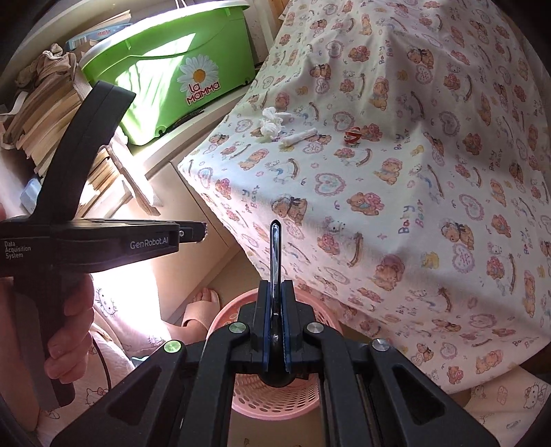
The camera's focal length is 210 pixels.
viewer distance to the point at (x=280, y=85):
29.3 cm
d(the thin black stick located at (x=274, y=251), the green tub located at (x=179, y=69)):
46.5 cm
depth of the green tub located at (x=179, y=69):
32.3 cm
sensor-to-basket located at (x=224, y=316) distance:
36.8 cm
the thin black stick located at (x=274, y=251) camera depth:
12.8 cm
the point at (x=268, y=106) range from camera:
31.8 cm
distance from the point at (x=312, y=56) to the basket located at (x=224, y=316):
48.4 cm
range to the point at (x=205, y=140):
33.5 cm
